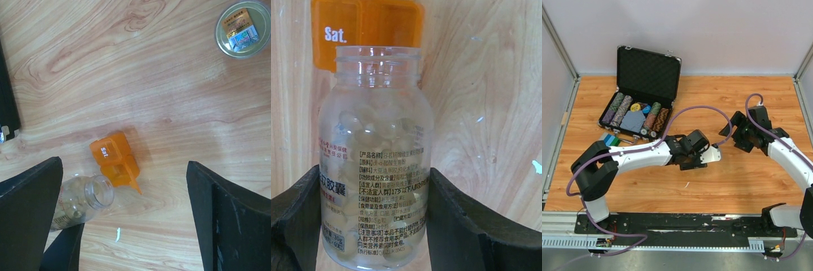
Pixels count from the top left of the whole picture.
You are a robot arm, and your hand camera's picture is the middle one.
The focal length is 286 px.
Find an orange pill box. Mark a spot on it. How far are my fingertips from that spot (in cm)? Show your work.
Where the fingertips would meet: pixel (376, 171), depth ≈ 14.9 cm
Orange pill box: pixel (368, 26), depth ≈ 14.3 cm
Forward = object depth - fingertip depth = 14.3 - 14.9 = -0.6 cm
Right of the fingertips ≈ -0.4 cm
Down from the fingertips ≈ -7.3 cm
Total distance = √(forward² + right² + down²) = √((-0.6)² + (-0.4)² + (-7.3)²) = 7.3 cm
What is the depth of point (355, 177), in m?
0.108
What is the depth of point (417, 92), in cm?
11.6
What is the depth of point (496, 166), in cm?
17.6
